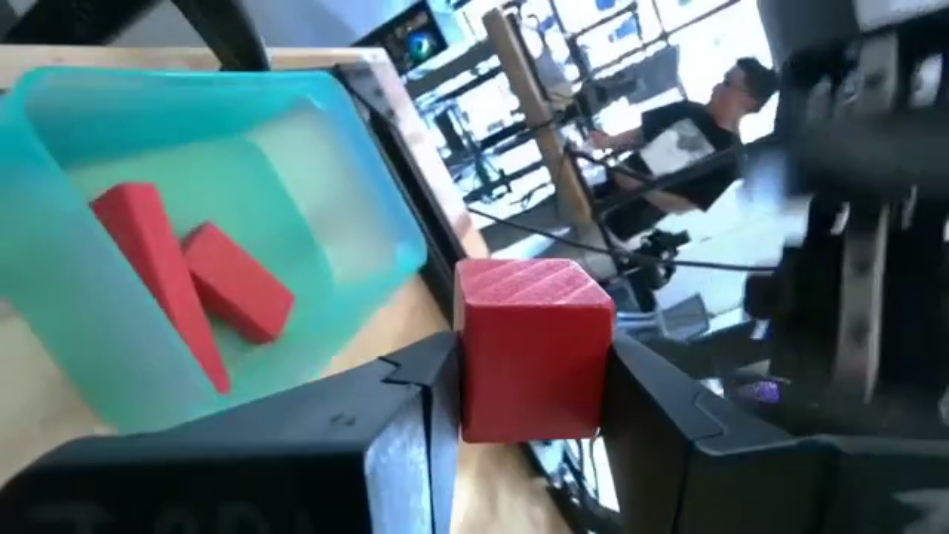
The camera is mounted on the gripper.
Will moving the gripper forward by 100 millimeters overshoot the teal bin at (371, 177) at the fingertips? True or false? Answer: False
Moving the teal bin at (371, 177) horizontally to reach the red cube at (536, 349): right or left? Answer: Right
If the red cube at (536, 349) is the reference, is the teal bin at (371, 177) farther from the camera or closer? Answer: Farther
